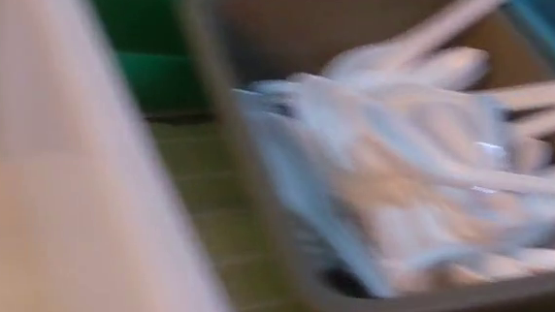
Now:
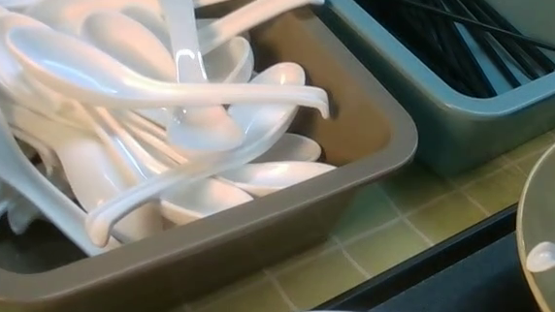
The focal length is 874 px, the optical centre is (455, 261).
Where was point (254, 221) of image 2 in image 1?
[535, 291]
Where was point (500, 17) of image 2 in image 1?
out of view
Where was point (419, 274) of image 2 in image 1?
out of view
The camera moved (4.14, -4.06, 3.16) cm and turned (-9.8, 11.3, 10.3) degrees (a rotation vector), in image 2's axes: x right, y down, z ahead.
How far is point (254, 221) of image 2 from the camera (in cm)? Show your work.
Same point in image 1: (535, 291)
Lens distortion: small
Without the rotation = (535, 291) rotated by (9.8, -11.3, -10.3) degrees = (353, 142)
Shift in x = 353 - 254 = 99 px
Pixels from centre = 353 - 455 = -102 px
Depth = (focal length * move right - pixels from centre * move ahead) / shift = (874 * 4.14 - (-102) * 3.16) / 99 = (3618.36 - (-322.32)) / 99 = 3940.68 / 99 = 39.8 cm
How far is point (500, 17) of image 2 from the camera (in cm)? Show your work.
Same point in image 1: out of view, so can't triangulate
Estimated depth ~ 70.5 cm
